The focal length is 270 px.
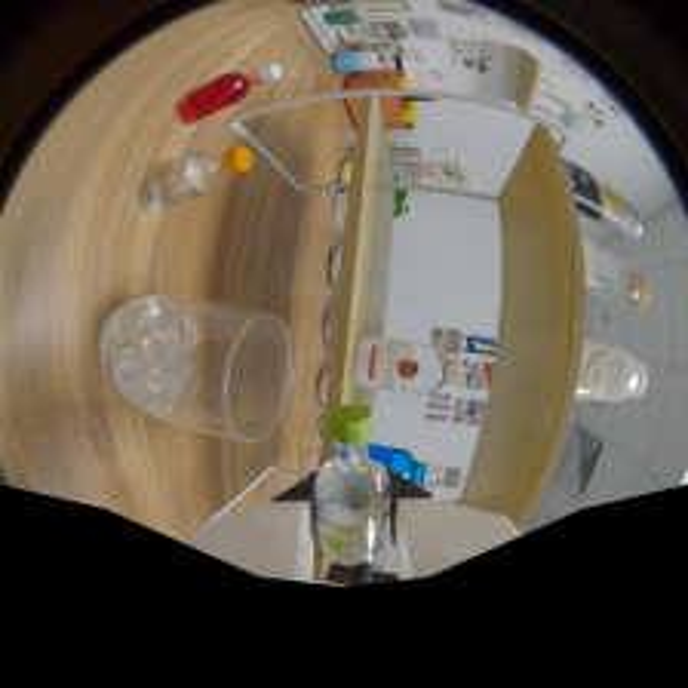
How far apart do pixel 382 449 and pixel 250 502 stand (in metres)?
0.290

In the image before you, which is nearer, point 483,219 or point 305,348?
point 305,348

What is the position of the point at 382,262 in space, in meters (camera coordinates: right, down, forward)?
(0.041, -0.090, 0.278)

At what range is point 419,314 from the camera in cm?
191.6

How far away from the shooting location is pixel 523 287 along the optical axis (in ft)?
0.767

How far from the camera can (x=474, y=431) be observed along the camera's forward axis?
1.862 meters

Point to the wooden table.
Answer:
(109, 201)

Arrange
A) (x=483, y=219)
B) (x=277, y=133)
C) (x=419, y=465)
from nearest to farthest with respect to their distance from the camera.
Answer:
1. (x=419, y=465)
2. (x=277, y=133)
3. (x=483, y=219)

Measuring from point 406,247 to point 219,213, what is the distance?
1.877 meters

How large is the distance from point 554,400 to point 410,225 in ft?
6.604

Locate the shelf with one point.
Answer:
[542, 308]

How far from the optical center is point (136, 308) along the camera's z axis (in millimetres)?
117

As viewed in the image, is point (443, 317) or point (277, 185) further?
point (443, 317)

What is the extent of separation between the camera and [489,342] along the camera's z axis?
179.9cm

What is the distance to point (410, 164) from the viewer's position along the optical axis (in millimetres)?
562

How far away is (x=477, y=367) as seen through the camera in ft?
6.019

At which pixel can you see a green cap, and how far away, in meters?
(351, 425), 0.097 meters

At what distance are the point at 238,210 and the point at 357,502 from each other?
0.301 m

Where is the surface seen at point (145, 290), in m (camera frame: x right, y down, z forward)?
(-0.158, -0.044, 0.167)

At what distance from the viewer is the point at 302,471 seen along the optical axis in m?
0.587
